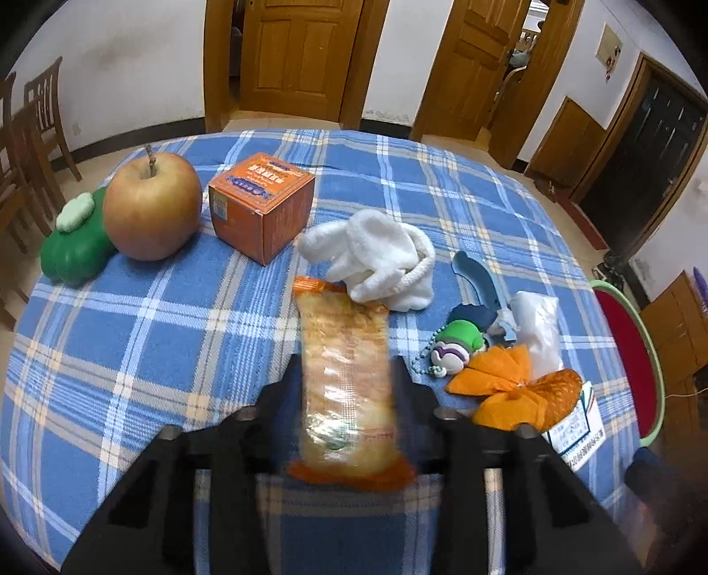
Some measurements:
Tell me if the blue plaid tablecloth near 146,336 is farther away than point 168,104. Reply YES or NO. NO.
How far away does the keychain toy near 456,350 sit from the point where this was shot? The camera is separated from the keychain toy near 456,350 by 12.7 cm.
How far is the orange carton near 261,204 from me, looking through this camera? From where the picture was taken, the orange carton near 261,204 is about 12.7 cm away.
What depth would a depth sensor at the camera report for the white glove near 376,257? From where the picture was taken, the white glove near 376,257 is about 10.3 cm away.
What's the 3D distance the white glove near 376,257 to the plastic bag near 536,327? In the real scene, the white glove near 376,257 and the plastic bag near 536,327 are separated by 11.6 cm, point to point.
Judging from the image, how far is point 292,206 from the blue plaid tablecloth near 146,336? The segment joining point 292,206 and the blue plaid tablecloth near 146,336 has a length of 11.1 cm.
Looking at this photo, would you say the plastic bag near 536,327 is nearer to the camera than the apple near 153,206? Reply YES or NO. NO.
